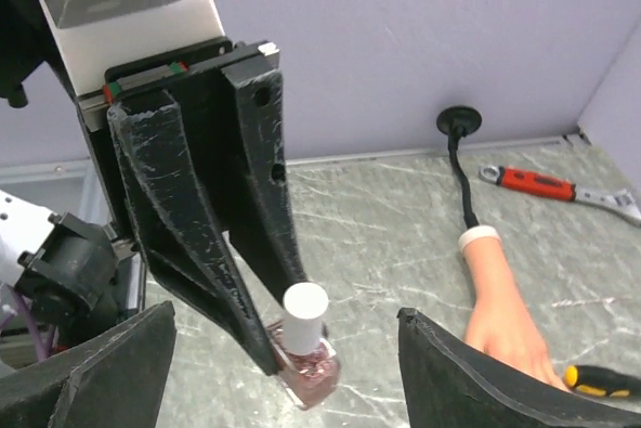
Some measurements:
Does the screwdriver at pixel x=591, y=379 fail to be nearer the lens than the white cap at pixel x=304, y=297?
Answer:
Yes.
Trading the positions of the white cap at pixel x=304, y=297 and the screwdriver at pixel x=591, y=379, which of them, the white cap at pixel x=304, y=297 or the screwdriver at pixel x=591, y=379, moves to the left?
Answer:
The screwdriver.
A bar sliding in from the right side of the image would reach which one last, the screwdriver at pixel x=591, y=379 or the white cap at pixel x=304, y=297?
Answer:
The white cap.
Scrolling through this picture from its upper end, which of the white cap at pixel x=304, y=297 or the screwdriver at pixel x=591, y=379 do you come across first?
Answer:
The white cap.
